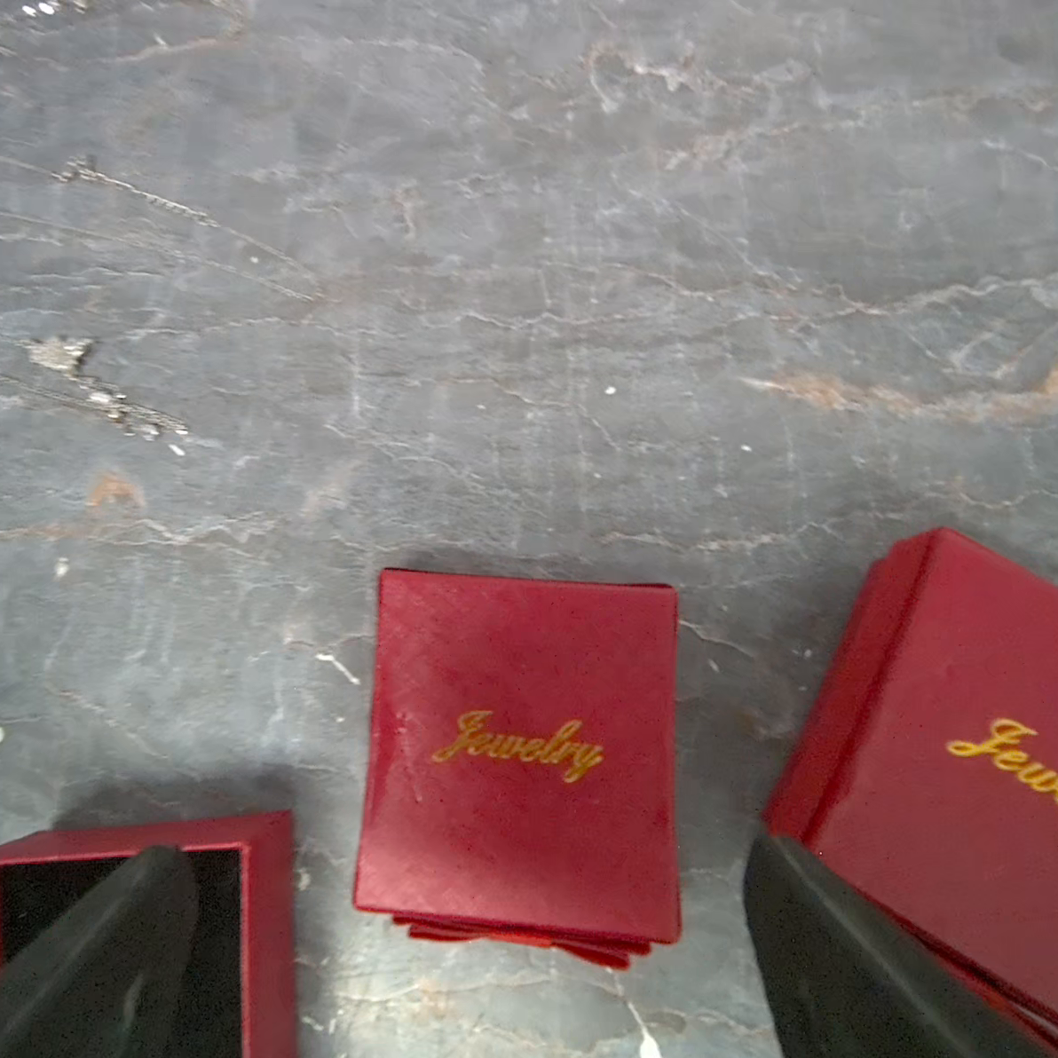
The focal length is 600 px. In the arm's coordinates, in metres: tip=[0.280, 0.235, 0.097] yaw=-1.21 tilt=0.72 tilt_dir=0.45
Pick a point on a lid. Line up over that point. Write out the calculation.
Lid: pixel (519, 755)
Going straight down, the gripper lands at: (489, 802)
Offset right in the image: about 0.007 m
Offset up in the image: about 0.011 m
Image right, in the arm's axes = (cos(yaw), sin(yaw)) = (cos(-1.21), sin(-1.21)) = (0.353, -0.936)
Image up, in the arm's axes = (-sin(yaw), cos(yaw)) = (0.936, 0.353)
Move = offset right * image right + offset up * image up = 0.007 * (0.353, -0.936) + 0.011 * (0.936, 0.353) = (0.013, -0.003) m
New position = tip + move = (0.280, 0.235) + (0.013, -0.003) = (0.293, 0.232) m
Length of the move = sqrt(0.013^2 + (-0.003)^2) = 0.013 m
Already lined up (within 0.02 m)? 0.013 < 0.02, so yes
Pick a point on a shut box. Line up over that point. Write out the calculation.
Shut box: pixel (1046, 784)
Going straight down, the gripper lands at: (489, 802)
Offset right in the image: about 0.127 m
Offset up in the image: about 0.009 m
Image right, in the arm's axes = (cos(yaw), sin(yaw)) = (cos(-1.21), sin(-1.21)) = (0.353, -0.936)
Image up, in the arm's axes = (-sin(yaw), cos(yaw)) = (0.936, 0.353)
Move = offset right * image right + offset up * image up = 0.127 * (0.353, -0.936) + 0.009 * (0.936, 0.353) = (0.053, -0.116) m
New position = tip + move = (0.280, 0.235) + (0.053, -0.116) = (0.333, 0.119) m
Length of the move = sqrt(0.053^2 + (-0.116)^2) = 0.128 m
Already lined up (within 0.02 m)? 0.128 >= 0.02, so no
